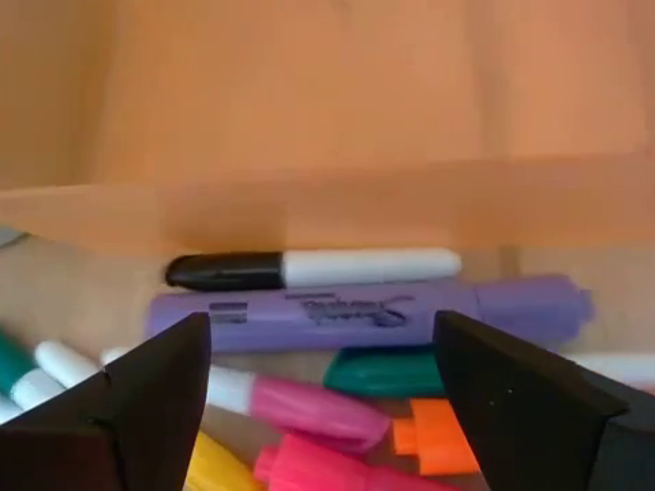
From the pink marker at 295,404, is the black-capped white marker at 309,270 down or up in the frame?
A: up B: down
A

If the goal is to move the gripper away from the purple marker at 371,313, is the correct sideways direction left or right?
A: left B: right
A

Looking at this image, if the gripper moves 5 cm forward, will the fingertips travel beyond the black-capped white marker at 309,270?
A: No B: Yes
B

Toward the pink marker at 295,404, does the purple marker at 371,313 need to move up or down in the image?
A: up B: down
B

